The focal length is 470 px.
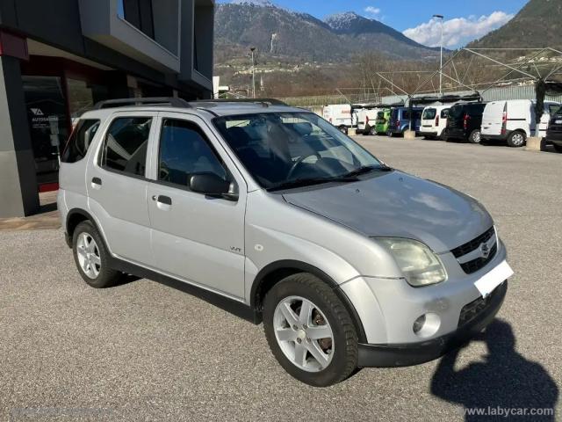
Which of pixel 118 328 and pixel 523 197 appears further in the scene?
pixel 523 197

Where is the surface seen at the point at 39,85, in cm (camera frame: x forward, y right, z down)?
(1120, -570, -296)

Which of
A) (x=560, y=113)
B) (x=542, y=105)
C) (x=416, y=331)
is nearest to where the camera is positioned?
(x=416, y=331)

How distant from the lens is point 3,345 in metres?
3.59

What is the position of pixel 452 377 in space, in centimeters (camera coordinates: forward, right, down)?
(296, 107, 104)

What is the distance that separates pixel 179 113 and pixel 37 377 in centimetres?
212

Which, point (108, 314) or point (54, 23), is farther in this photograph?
point (54, 23)

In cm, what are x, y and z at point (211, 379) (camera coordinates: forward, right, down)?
(304, -45, 108)

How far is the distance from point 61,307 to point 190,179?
2.07 meters

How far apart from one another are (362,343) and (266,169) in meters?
1.36

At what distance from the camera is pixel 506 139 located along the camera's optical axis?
2011 centimetres

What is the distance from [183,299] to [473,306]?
2524 millimetres

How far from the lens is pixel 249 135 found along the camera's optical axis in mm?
3562

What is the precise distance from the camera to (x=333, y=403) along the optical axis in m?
2.75

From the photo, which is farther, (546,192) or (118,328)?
(546,192)

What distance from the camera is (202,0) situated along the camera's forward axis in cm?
2731

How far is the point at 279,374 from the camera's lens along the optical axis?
10.1 feet

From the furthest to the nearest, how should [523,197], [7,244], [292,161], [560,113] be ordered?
[560,113]
[523,197]
[7,244]
[292,161]

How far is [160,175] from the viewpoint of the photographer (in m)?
3.73

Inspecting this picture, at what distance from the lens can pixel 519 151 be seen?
58.7 ft

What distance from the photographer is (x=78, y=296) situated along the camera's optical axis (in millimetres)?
4488

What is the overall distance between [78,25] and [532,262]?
9.67m

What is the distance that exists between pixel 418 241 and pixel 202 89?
28.1 metres
